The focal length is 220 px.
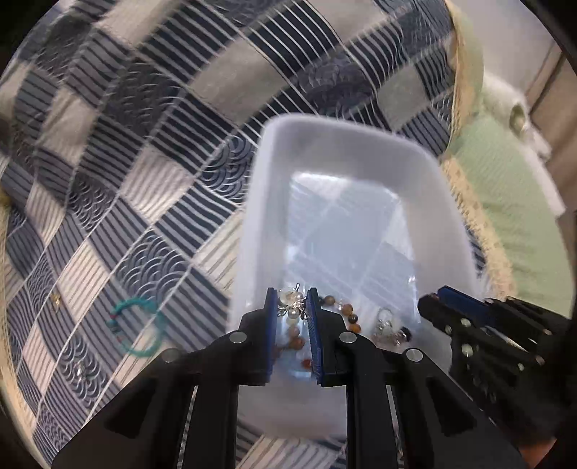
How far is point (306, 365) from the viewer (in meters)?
0.167

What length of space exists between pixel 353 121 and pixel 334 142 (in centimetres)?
3.7

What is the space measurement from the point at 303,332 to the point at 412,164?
0.752ft

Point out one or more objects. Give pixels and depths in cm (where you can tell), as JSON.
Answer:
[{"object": "teal bracelet", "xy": [139, 327]}, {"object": "white tub", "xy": [346, 144], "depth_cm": 23.4}]

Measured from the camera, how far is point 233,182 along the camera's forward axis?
247mm

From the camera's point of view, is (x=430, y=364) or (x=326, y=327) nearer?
(x=430, y=364)

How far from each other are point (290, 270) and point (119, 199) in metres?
0.226

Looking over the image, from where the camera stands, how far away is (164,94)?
6.18 inches

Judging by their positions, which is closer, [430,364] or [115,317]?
[430,364]

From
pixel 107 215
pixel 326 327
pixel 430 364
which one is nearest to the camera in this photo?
pixel 430 364

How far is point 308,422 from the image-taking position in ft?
0.468

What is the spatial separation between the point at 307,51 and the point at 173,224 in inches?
8.99

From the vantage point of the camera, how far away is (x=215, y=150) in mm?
222

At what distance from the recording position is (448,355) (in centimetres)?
14.6

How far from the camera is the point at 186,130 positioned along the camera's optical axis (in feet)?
0.642

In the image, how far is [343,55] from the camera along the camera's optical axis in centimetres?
16.7

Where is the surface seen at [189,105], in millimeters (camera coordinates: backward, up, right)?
(-176, 134, -98)

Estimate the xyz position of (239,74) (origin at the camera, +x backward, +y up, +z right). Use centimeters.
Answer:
(-16.6, 15.9, -4.6)
